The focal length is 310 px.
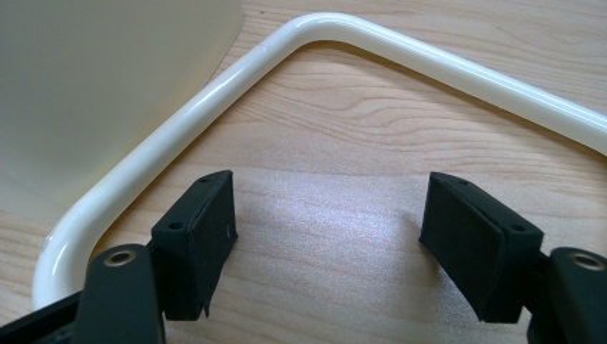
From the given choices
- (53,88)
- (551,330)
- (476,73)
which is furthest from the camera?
(476,73)

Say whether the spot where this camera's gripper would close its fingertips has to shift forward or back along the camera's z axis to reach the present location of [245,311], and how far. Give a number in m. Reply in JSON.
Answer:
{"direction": "back", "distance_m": 0.019}

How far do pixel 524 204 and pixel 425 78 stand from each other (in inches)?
2.67

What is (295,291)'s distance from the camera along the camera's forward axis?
9.6 cm

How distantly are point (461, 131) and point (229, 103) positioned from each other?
9.7 cm

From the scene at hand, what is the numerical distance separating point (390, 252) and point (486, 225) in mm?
40

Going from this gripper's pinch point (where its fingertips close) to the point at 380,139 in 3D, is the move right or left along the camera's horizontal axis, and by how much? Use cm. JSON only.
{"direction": "right", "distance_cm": 2.2}

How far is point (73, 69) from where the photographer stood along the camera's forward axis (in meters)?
0.089

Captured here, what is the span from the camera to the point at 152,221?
0.354 feet

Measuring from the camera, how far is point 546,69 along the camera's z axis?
0.147 meters

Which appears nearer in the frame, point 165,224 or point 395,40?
point 165,224

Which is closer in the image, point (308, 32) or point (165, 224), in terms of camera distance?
point (165, 224)

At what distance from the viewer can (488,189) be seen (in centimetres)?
11.4

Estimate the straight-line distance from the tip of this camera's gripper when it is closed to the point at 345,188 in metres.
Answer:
0.007

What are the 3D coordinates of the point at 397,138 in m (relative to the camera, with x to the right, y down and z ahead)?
(0.038, -0.014, 0.126)

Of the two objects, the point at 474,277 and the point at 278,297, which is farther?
the point at 278,297

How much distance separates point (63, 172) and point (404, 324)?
11.7 centimetres

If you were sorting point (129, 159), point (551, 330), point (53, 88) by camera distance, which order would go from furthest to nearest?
point (129, 159), point (53, 88), point (551, 330)

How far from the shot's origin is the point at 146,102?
0.120 m

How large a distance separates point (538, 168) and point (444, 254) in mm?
69

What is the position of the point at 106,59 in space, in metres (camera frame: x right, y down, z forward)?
(-0.062, -0.035, 0.098)

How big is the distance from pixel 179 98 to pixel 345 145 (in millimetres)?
76

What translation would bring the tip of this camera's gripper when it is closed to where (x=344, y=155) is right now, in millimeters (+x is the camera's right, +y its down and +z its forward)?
(7, -13, 9)

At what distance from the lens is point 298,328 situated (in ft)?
0.299

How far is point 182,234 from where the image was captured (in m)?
0.062

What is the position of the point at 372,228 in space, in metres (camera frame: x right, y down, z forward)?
(0.024, 0.019, 0.107)

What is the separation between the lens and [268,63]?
0.140 meters
